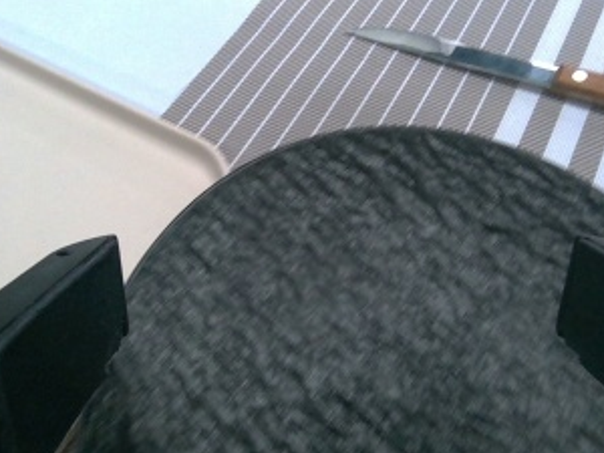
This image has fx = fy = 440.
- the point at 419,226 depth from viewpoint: 17.1 centimeters.
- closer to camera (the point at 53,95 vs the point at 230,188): The point at 230,188.
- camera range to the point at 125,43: 25.2 centimeters.
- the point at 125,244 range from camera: 19.3 centimeters.
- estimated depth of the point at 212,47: 24.5 centimeters.
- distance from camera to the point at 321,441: 14.3 centimeters.
